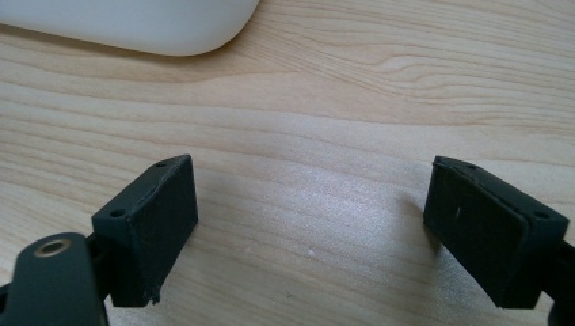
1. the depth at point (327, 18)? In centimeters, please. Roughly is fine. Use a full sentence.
Point (327, 18) is at a depth of 14 cm.
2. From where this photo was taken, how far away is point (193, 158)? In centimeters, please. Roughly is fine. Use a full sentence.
From where the picture was taken, point (193, 158) is about 11 cm away.
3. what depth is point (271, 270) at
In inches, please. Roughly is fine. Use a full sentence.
Looking through the camera, point (271, 270) is about 4 in away.
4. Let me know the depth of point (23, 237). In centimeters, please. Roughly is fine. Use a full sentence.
Point (23, 237) is at a depth of 10 cm.
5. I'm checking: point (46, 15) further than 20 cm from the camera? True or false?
False
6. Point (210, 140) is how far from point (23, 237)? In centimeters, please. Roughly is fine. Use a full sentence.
The vector from point (23, 237) to point (210, 140) has a length of 7 cm.
